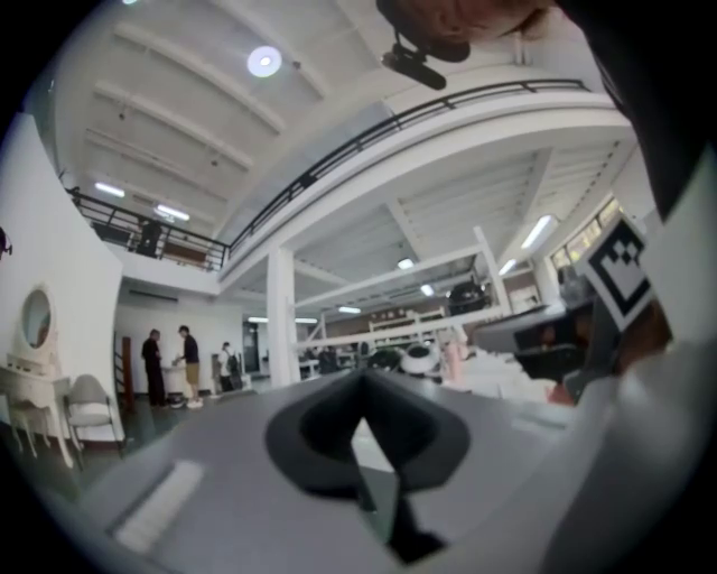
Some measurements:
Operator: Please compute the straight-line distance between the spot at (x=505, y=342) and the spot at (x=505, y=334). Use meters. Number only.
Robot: 0.007
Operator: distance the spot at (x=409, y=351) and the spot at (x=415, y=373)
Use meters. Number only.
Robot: 0.197
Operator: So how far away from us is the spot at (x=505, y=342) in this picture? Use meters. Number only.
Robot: 0.122
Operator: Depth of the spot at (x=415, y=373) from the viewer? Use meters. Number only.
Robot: 1.074
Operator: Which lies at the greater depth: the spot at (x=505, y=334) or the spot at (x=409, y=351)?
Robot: spot at (x=409, y=351)
